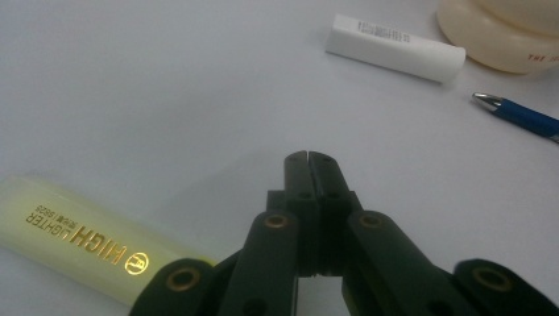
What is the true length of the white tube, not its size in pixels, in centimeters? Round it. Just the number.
9

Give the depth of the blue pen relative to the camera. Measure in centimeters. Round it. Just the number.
18

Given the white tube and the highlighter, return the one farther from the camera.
white tube

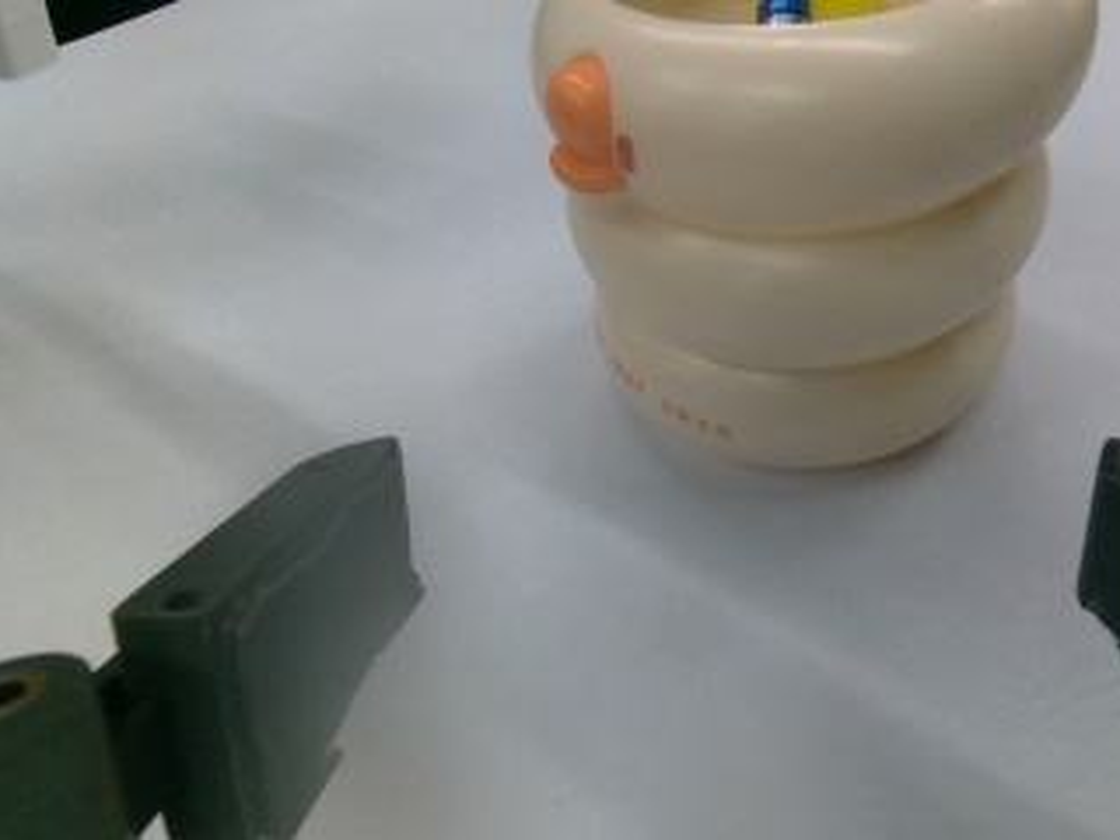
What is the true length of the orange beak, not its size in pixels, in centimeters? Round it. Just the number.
2

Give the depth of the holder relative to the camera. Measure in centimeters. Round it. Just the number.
13

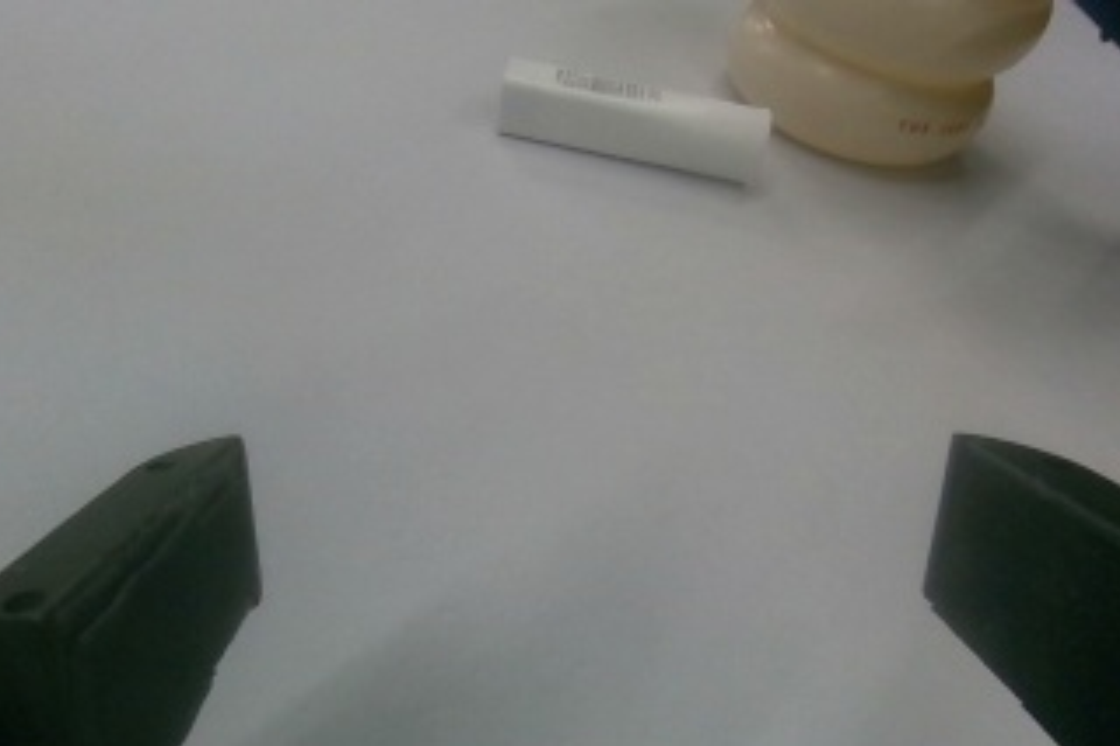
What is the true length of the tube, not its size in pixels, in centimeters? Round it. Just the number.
9

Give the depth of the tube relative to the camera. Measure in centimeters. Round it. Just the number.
25

